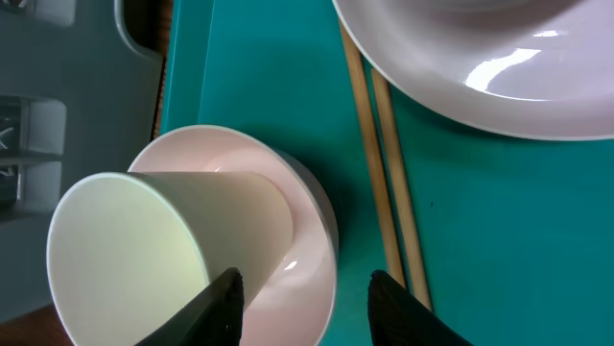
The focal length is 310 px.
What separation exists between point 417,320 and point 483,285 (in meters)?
0.108

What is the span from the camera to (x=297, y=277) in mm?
174

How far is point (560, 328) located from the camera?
0.455 feet

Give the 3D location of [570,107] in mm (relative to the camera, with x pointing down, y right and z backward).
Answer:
(-25, 102, -118)

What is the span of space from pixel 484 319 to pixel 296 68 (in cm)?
15.6

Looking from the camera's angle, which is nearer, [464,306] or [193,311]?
[193,311]

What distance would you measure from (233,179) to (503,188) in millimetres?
122

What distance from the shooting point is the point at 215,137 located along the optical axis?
148 millimetres

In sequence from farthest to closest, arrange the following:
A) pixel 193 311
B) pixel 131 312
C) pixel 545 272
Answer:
pixel 545 272 > pixel 131 312 > pixel 193 311

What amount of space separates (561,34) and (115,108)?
21.8 centimetres

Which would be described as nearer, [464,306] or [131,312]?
[131,312]

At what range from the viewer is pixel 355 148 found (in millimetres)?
160

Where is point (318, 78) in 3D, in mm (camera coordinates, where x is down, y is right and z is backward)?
(-48, 8, -162)

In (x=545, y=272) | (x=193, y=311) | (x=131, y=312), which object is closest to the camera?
(x=193, y=311)

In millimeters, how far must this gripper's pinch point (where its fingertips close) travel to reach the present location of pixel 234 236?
32

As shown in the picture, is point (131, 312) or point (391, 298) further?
point (131, 312)

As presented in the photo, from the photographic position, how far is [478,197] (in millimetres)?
143

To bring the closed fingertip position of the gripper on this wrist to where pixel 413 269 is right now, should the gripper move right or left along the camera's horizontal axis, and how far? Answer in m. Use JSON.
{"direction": "right", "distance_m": 0.054}

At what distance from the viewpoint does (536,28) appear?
12.4 centimetres

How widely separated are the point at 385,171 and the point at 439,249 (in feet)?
0.152

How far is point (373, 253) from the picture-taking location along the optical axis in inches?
6.45

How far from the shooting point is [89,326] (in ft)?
0.376

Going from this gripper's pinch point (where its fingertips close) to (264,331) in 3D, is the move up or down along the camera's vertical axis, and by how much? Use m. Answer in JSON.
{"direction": "down", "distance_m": 0.048}

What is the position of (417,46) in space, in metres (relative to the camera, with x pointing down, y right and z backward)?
(-0.055, 0.050, -0.137)

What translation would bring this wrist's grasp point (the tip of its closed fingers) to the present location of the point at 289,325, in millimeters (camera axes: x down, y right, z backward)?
(43, -7, -62)

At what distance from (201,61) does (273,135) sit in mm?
63

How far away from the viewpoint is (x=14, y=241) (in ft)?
0.505
